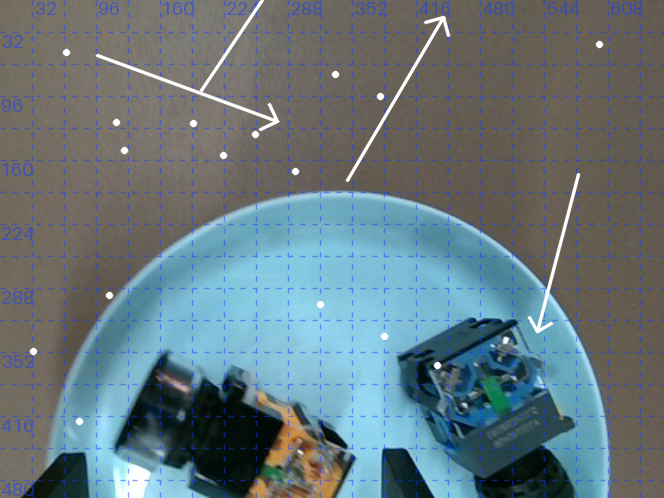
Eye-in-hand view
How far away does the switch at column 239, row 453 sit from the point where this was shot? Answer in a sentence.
Seen from the camera, the switch at column 239, row 453 lies at a depth of 151 millimetres.
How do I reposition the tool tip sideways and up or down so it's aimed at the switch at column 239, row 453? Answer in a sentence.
The lateral and vertical move bringing the gripper in line with the switch at column 239, row 453 is 2 millimetres to the right and 9 millimetres up.
